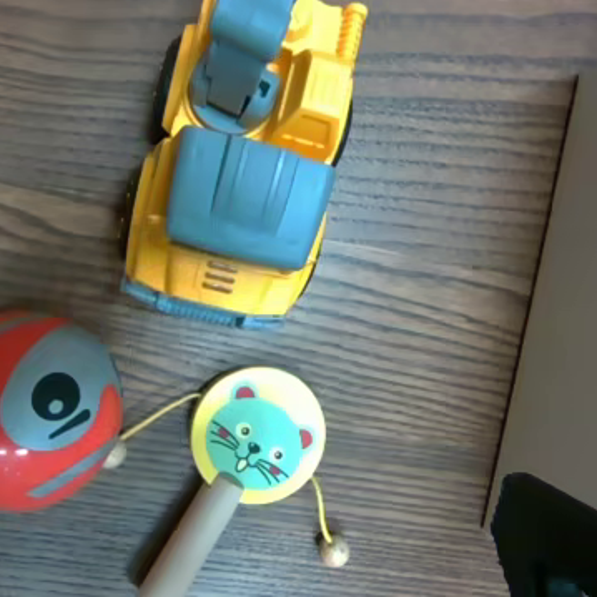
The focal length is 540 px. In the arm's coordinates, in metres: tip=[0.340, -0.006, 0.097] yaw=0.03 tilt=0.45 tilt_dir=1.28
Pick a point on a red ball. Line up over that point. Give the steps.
Red ball: pixel (20, 394)
Going straight down, the gripper lands at: (190, 379)
Gap right in the image ~ -0.048 m
Gap up in the image ~ 0.006 m, after correcting for the viewing angle (in raw pixels, the point is below the landing spot)
Image right, in the arm's axes = (cos(yaw), sin(yaw)) = (cos(0.03), sin(0.03)) = (1.000, 0.030)
Image up, in the arm's axes = (-sin(yaw), cos(yaw)) = (-0.030, 1.000)
Move = gap right * image right + gap up * image up = -0.048 * (1.000, 0.030) + 0.006 * (-0.030, 1.000) = (-0.048, 0.005) m
Goal = tip + move = (0.340, -0.006) + (-0.048, 0.005) = (0.292, -0.001) m
Distance to move = sqrt((-0.048)**2 + 0.005**2) = 0.048 m
Lined up already (within 0.02 m)? 0.048 >= 0.02, so no
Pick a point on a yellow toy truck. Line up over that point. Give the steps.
Yellow toy truck: pixel (230, 188)
Going straight down, the gripper lands at: (190, 379)
Gap right in the image ~ 0.005 m
Gap up in the image ~ 0.059 m
Image right, in the arm's axes = (cos(yaw), sin(yaw)) = (cos(0.03), sin(0.03)) = (1.000, 0.030)
Image up, in the arm's axes = (-sin(yaw), cos(yaw)) = (-0.030, 1.000)
Move = gap right * image right + gap up * image up = 0.005 * (1.000, 0.030) + 0.059 * (-0.030, 1.000) = (0.003, 0.059) m
Goal = tip + move = (0.340, -0.006) + (0.003, 0.059) = (0.343, 0.053) m
Distance to move = sqrt(0.003**2 + 0.059**2) = 0.059 m
Lined up already (within 0.02 m)? 0.059 >= 0.02, so no
